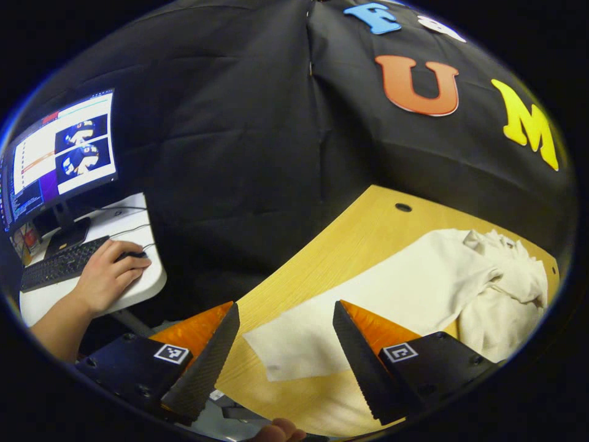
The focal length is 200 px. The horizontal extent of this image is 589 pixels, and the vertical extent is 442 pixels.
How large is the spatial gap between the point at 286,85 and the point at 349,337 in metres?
0.800

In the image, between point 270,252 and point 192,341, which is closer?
point 192,341

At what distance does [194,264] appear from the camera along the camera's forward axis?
2.485 ft

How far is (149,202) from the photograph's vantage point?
1.934 feet

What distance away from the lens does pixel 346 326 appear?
0.360 feet

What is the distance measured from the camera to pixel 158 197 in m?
0.596

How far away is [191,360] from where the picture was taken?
60 mm

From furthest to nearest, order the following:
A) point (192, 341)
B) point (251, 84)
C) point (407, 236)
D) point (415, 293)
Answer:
point (251, 84), point (407, 236), point (415, 293), point (192, 341)

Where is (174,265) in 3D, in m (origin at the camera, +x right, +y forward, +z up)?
(-0.523, 0.723, -0.218)

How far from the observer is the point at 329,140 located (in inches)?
27.48

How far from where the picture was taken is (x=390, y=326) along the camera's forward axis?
0.096 m

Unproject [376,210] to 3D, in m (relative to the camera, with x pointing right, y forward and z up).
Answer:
(0.214, 0.481, 0.031)

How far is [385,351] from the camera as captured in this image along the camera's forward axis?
0.064m

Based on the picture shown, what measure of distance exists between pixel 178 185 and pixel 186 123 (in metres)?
0.256

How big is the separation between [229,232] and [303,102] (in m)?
0.652

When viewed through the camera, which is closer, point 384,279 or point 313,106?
point 384,279

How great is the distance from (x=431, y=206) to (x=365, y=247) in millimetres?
374
